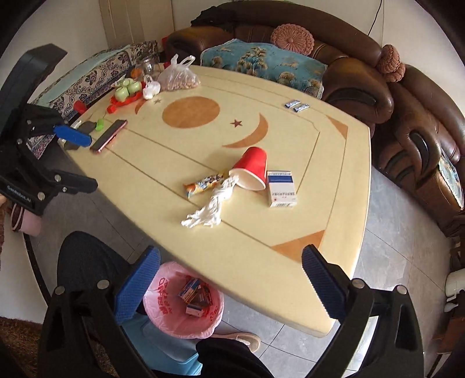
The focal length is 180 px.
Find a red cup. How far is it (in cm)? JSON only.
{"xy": [250, 168], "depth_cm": 36.5}
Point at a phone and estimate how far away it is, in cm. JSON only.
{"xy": [120, 124], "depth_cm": 51.9}
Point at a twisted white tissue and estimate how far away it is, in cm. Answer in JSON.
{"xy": [209, 214], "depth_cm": 36.5}
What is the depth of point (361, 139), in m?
0.52
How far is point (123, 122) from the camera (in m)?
0.52
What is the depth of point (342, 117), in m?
0.57
